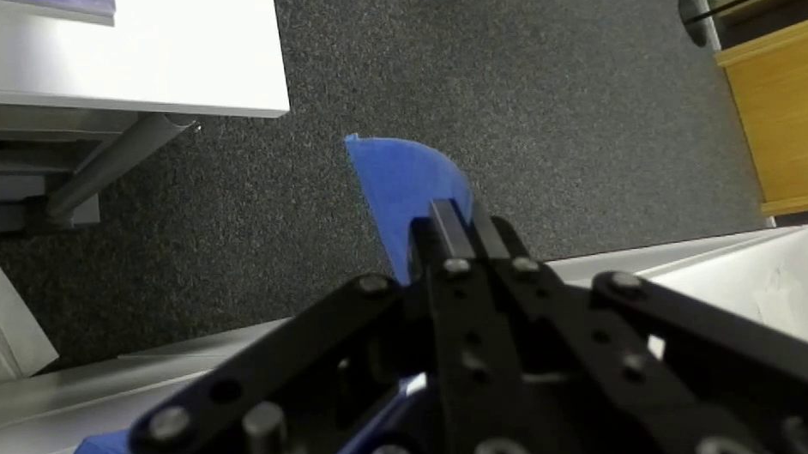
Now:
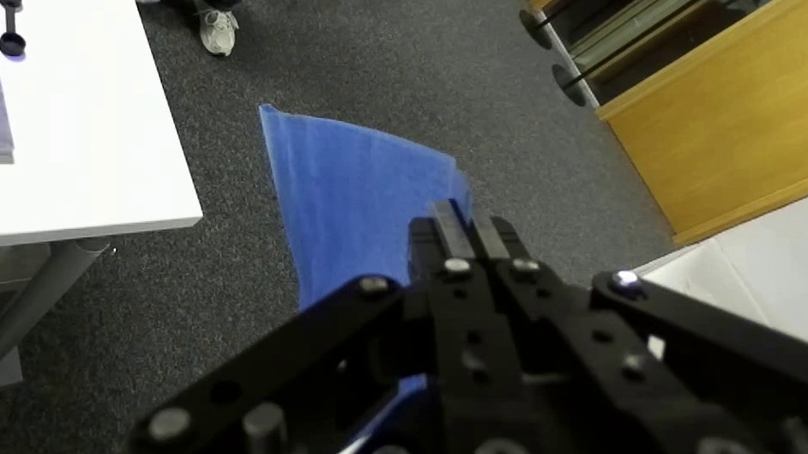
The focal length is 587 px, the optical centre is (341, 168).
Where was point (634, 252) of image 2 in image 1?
[714, 212]
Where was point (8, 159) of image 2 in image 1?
[109, 21]
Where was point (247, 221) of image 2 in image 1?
[324, 110]
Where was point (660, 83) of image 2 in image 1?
[800, 36]
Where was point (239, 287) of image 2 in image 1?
[306, 172]
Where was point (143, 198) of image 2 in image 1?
[234, 82]
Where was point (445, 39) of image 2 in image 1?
out of view
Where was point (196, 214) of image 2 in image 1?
[282, 107]
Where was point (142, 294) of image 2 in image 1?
[215, 163]
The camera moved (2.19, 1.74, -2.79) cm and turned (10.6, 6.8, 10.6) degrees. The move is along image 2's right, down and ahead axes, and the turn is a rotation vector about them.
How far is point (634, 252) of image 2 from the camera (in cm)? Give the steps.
Match in image 1: (714, 212)
Lens distortion: small
With the camera's turn undone = (714, 212) rotated by (-10.6, -6.8, -10.6) degrees = (640, 256)
Disparity in x = 640 - 634 = 6 px, too small to triangulate
Depth ≈ 330.1 cm
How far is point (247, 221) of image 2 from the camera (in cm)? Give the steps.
Match in image 1: (324, 110)
Lens distortion: small
With the camera's turn undone = (324, 110) rotated by (-10.6, -6.8, -10.6) degrees = (254, 229)
Disparity in y = 229 - 221 = 8 px, too small to triangulate
Depth ≈ 164.5 cm
